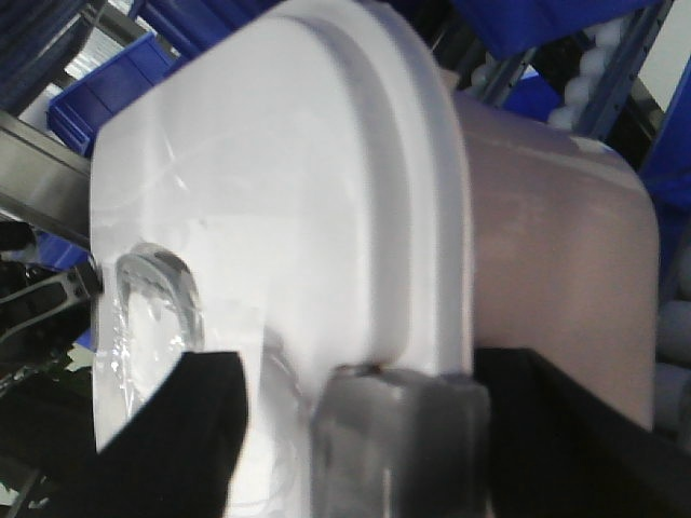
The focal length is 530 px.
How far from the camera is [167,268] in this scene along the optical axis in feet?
0.60

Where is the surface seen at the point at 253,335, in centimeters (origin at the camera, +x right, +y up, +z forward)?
(-2.4, -2.5, 14.2)

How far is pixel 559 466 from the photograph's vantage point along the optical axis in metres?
0.08

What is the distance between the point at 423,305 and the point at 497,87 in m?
0.53

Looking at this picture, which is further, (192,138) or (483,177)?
(192,138)

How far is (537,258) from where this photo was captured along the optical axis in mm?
136

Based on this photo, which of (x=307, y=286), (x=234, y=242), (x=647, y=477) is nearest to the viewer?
(x=647, y=477)

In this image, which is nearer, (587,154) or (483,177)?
(483,177)

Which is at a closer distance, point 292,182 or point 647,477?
point 647,477

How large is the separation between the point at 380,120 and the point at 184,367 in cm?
6.0

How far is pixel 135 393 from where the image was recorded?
21.9 cm

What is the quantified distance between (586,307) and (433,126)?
0.264 feet

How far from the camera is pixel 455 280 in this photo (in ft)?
0.32

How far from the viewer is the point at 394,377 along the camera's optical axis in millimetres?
94

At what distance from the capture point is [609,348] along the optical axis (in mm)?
155

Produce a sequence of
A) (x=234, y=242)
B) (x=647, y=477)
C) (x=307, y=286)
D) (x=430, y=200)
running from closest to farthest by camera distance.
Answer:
(x=647, y=477) → (x=430, y=200) → (x=307, y=286) → (x=234, y=242)

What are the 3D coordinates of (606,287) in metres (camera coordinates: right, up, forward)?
(0.074, -0.013, 0.153)

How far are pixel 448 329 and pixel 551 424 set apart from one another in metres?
0.02

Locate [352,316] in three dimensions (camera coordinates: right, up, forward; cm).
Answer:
(0.1, -1.5, 10.4)

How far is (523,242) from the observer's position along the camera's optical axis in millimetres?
134

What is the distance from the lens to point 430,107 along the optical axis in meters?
0.10

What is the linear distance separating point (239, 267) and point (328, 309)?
45 mm

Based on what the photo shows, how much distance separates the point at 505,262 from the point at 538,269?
0.01m
